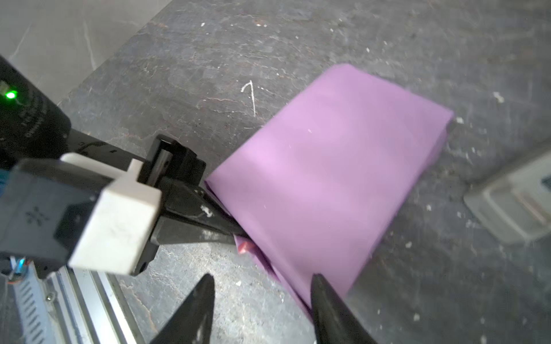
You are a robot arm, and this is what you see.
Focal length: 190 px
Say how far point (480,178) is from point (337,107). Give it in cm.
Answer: I get 17.9 centimeters.
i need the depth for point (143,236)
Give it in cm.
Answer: Point (143,236) sits about 8.2 centimeters away.
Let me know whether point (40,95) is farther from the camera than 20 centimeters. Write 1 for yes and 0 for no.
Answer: 0
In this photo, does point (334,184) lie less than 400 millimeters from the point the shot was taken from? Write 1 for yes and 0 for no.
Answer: 1
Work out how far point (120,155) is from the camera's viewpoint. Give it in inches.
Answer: Roughly 6.6 inches.
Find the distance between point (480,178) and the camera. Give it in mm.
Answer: About 210 millimeters.
